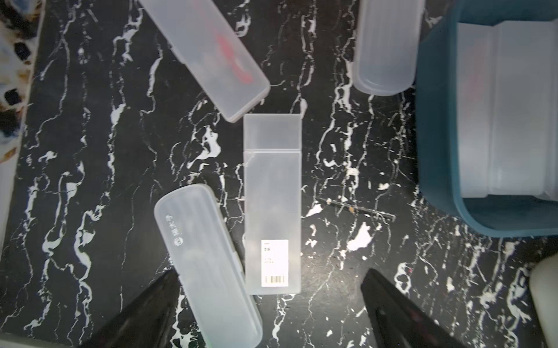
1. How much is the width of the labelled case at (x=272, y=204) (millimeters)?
Somewhere near 69 millimeters.
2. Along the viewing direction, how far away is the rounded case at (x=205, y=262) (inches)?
About 9.7 inches.
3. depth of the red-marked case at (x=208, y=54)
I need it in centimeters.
22.8 centimeters.
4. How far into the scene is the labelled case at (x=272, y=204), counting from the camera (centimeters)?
The depth is 23.9 centimeters.
